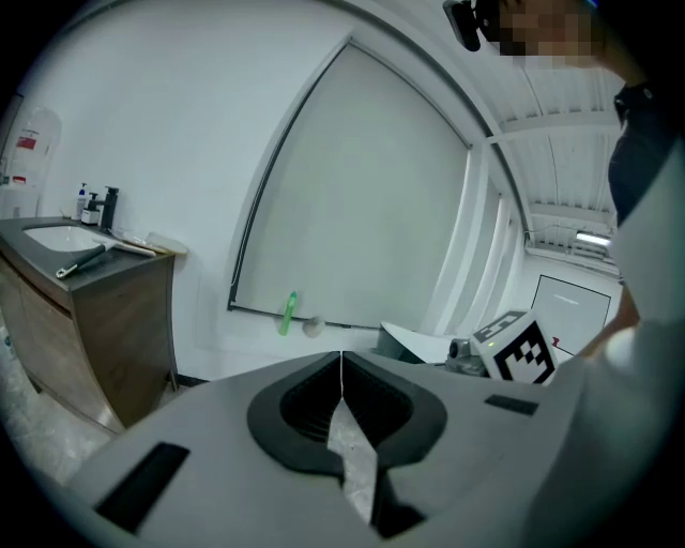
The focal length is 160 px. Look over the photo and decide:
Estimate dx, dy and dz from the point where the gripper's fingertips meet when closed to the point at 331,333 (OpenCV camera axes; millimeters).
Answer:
(-76, 364, 938)

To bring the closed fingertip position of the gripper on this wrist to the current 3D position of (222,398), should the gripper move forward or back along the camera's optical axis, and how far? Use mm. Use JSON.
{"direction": "back", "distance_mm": 62}

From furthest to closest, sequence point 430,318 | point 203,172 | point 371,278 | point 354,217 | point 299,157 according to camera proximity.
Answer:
point 430,318, point 371,278, point 354,217, point 299,157, point 203,172

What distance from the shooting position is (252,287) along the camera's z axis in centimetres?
86.1

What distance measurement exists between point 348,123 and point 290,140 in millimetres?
405

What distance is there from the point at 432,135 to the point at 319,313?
5.874 feet

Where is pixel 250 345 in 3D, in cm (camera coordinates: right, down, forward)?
(-46.9, 38.4, 73.5)

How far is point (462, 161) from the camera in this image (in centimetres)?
129.2

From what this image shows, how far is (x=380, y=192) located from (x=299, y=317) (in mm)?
995

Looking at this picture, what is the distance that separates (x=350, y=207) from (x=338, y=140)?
16.98 inches

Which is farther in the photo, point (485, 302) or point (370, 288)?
point (485, 302)

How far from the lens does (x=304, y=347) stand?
2.866 ft

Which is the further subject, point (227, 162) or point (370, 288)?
point (370, 288)

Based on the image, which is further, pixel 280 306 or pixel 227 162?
pixel 280 306

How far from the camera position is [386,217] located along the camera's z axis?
107.6 centimetres

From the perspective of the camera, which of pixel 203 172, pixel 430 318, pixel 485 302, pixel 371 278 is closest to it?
pixel 203 172

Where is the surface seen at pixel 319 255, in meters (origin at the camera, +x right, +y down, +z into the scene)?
(-0.132, -0.098, 0.960)

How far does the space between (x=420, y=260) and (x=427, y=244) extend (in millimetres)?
159

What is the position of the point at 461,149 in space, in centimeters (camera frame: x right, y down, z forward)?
(130.5, -132.9, 126.0)

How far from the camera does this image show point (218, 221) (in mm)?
548

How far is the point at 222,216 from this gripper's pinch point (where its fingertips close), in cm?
71.3

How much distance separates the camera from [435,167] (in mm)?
1156

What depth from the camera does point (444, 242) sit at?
1.375 meters

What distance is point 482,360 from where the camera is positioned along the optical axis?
104 mm

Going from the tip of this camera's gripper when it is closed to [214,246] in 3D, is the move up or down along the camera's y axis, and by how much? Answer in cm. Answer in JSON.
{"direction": "up", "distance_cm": 15.6}

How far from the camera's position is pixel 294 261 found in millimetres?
916

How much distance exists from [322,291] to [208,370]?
0.822m
